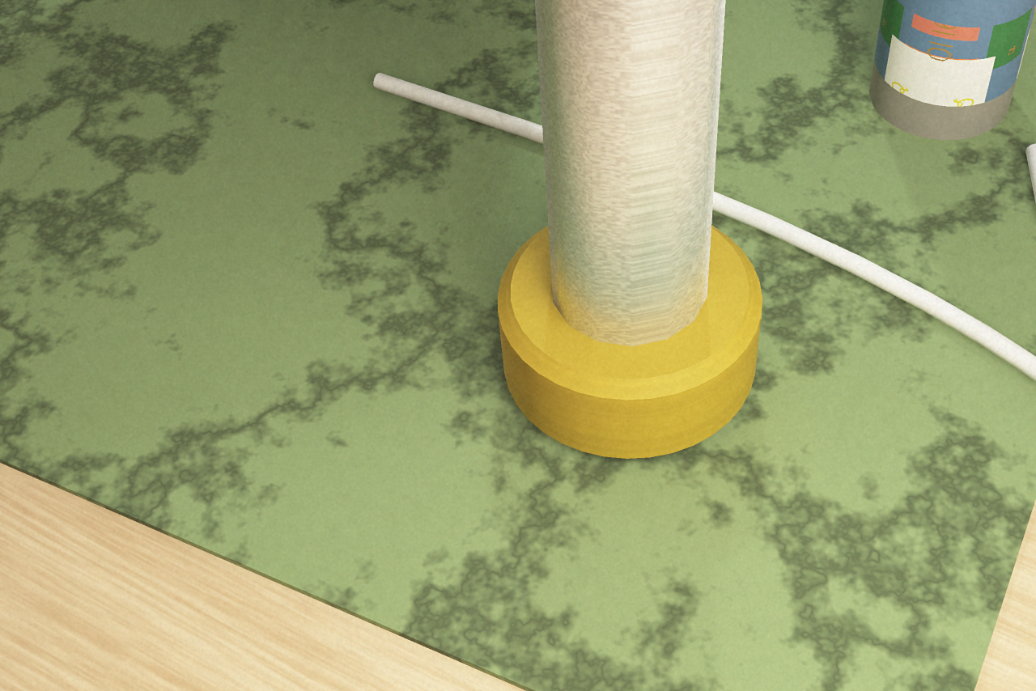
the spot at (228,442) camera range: 42.2 cm.
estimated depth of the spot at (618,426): 39.3 cm.
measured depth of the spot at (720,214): 47.2 cm.
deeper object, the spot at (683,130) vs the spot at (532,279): The spot at (532,279).
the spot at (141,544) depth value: 40.3 cm.
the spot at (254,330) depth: 45.0 cm.
